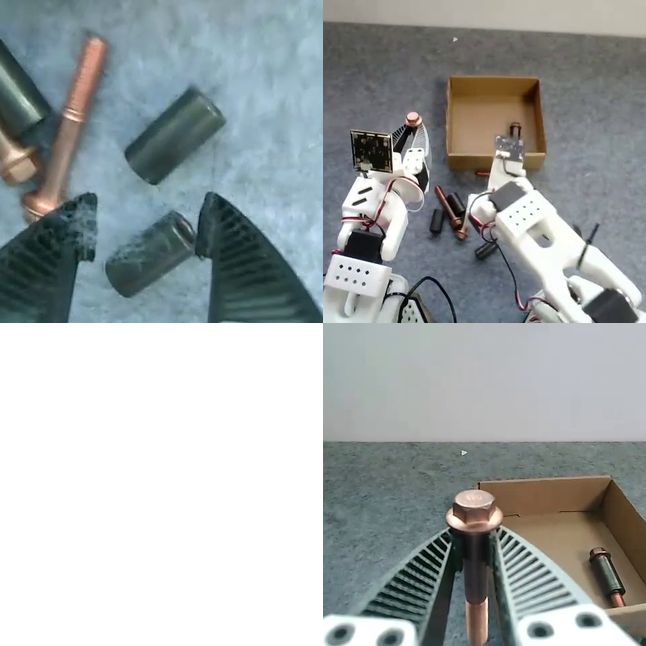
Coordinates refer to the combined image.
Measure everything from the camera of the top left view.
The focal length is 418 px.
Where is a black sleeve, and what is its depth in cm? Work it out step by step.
Pixel: (150, 252)
Edge pixels: (110, 281), (191, 227)
Size in the image = √((191 − 110)² + (281 − 227)²) = 97 px
Real size ≈ 3.7 cm
Depth = focal length × real size / size in the image = 418 × 3.7 / 97 = 15.9 cm
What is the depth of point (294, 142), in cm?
15.0
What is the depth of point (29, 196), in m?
0.162
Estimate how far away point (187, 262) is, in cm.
16.8
